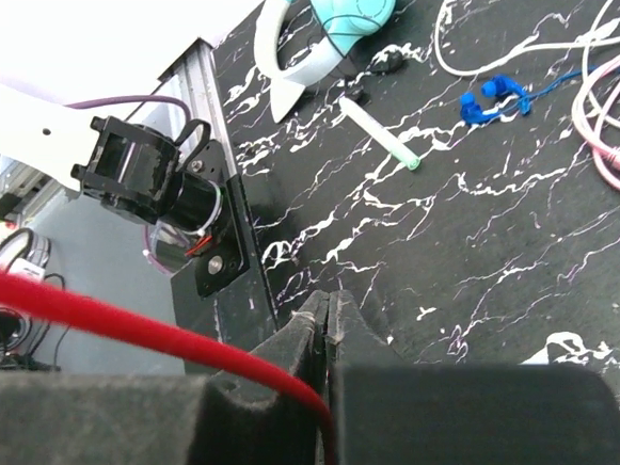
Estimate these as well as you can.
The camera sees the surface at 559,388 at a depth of 3.2 cm.
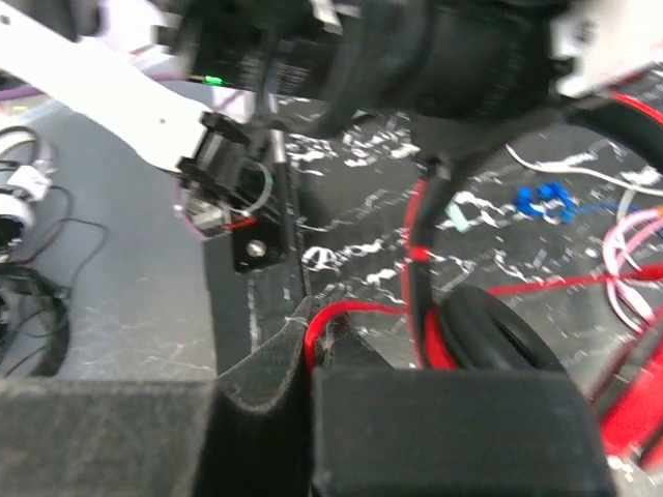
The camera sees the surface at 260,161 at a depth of 56.4 cm.
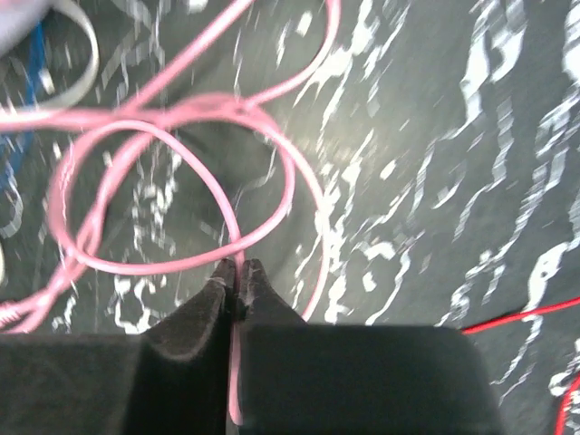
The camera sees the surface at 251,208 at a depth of 22.3 cm.
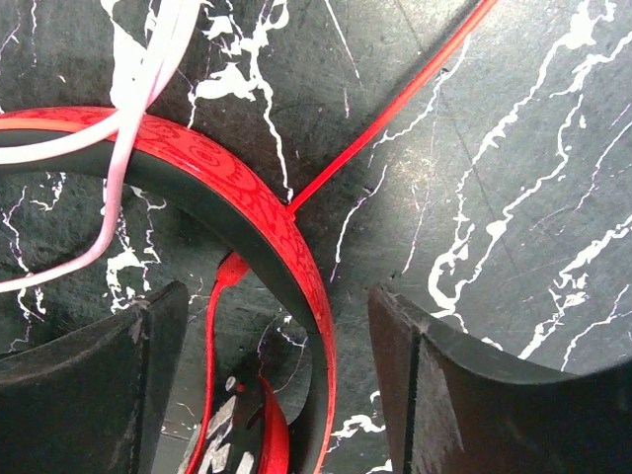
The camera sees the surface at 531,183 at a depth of 15.8 cm.
